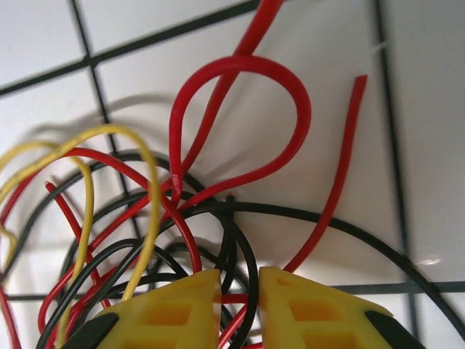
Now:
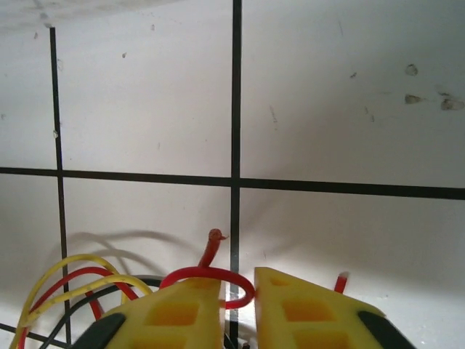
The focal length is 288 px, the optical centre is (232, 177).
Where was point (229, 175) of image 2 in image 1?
[83, 55]
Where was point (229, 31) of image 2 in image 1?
out of view
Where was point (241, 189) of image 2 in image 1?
[98, 66]
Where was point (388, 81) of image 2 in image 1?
out of view
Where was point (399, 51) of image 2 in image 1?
out of view
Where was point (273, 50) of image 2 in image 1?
out of view
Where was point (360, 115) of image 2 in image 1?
out of view
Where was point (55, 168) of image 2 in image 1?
out of view
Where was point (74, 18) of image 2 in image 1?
out of view
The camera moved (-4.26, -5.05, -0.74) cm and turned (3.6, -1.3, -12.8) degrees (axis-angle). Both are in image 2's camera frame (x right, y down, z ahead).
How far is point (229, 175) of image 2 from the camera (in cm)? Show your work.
In image 1: (83, 55)
Lens distortion: small
Without the rotation = (83, 55) rotated by (-3.6, 1.3, 12.8) degrees = (122, 49)
Parallax in y = 49 - 175 = -126 px
Pixels from centre = 49 - 177 = -128 px
Depth = (focal length * move down - pixels from centre * move ahead) / parallax = (288 * (-5.05) - (-128) * (-0.74)) / (-126) = (-1454.4 - 94.72) / (-126) = -1549.12 / (-126) = 12.3 cm
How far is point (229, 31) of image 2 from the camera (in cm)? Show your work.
In image 1: out of view, so can't triangulate
Depth by eye ≈ 11.5 cm
